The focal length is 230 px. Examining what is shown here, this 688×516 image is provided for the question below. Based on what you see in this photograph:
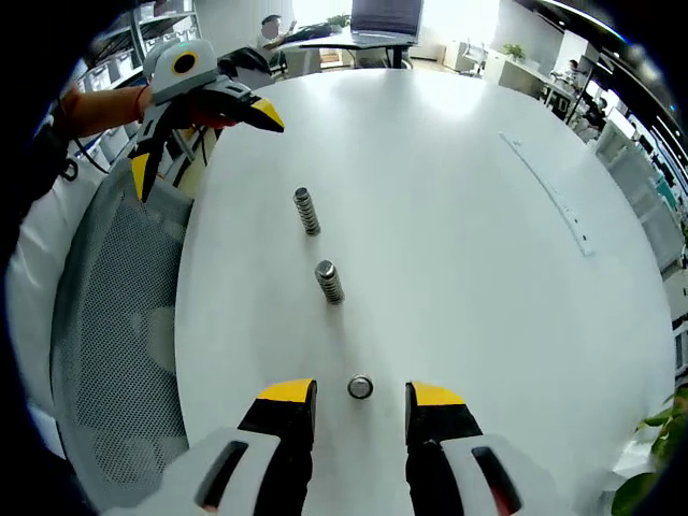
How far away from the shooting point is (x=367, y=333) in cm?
18.7

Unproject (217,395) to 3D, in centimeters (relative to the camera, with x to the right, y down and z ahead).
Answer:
(-12.7, 11.2, 16.4)

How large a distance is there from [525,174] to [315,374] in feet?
1.35

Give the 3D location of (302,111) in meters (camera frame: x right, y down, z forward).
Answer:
(-0.099, -0.317, 0.350)

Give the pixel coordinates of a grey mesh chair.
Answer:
(118,324)

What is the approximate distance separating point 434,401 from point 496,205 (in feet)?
0.84

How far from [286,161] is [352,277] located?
200 millimetres

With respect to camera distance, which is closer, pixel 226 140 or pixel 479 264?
pixel 479 264

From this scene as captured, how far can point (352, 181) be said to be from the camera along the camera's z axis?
0.844 feet

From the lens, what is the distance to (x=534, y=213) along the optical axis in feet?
0.78

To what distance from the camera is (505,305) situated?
19.0cm

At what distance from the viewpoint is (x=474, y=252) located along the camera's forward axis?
0.21 metres

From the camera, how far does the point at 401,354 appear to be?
0.18m

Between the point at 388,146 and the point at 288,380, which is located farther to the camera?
the point at 388,146

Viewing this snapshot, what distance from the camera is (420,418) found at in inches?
2.86

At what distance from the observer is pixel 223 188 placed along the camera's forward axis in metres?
0.27

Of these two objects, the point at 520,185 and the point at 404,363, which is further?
the point at 520,185

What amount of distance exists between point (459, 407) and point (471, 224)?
0.690 feet
